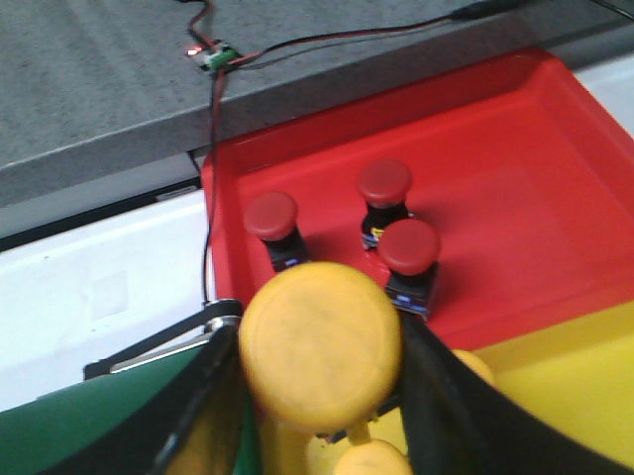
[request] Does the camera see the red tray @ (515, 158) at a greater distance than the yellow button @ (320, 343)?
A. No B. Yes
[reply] B
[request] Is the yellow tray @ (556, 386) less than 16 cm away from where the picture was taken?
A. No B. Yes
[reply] A
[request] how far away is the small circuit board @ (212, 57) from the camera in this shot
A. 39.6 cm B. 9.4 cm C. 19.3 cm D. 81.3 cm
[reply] A
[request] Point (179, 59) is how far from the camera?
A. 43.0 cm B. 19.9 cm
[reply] A
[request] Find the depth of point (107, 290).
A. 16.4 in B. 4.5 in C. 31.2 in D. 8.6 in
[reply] A
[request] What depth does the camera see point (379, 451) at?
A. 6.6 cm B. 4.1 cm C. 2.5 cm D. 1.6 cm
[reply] A
